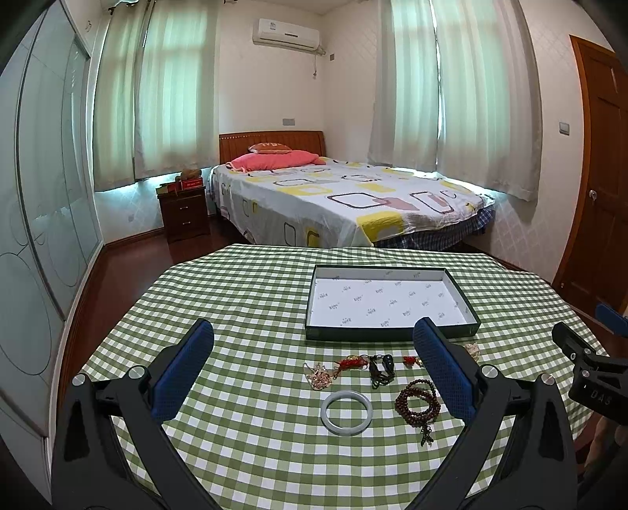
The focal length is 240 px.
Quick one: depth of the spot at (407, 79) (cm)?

163.3 centimeters.

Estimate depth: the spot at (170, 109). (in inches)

69.1 inches.

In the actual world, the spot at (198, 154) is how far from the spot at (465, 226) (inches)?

94.8 inches.

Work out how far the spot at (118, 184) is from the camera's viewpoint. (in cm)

167.0 centimeters.

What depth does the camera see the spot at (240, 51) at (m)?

1.925 meters.

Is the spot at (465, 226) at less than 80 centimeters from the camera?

Nope.

